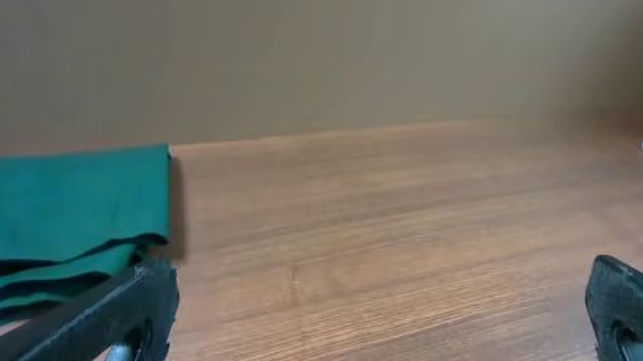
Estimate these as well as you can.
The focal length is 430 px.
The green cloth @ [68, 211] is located 437 millimetres from the end effector's fingertips.
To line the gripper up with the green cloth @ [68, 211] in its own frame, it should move 306 millimetres left and 179 millimetres down.
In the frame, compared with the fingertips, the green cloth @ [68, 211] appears higher.
